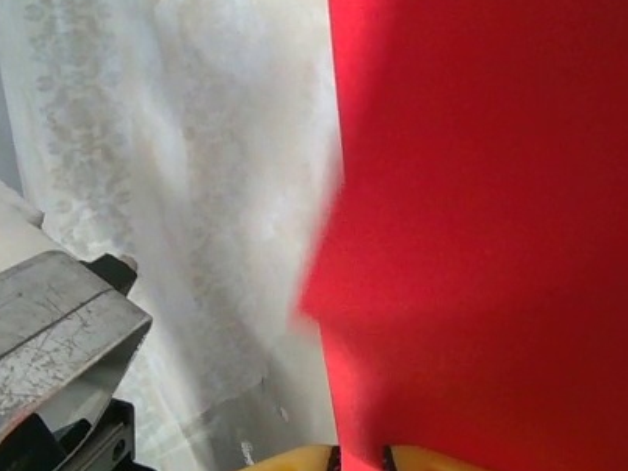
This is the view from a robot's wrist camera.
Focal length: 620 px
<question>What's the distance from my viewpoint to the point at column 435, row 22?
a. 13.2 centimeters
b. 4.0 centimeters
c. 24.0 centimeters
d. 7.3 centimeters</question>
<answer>d.</answer>
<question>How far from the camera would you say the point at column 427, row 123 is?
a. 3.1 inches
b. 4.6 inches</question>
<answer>a.</answer>
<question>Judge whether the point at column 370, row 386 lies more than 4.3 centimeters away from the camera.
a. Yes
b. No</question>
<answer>a.</answer>
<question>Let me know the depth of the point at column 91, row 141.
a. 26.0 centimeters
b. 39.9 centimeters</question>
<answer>a.</answer>
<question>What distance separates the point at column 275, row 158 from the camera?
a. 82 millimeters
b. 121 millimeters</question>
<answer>b.</answer>
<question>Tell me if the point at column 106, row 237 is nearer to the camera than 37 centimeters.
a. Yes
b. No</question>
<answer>a.</answer>
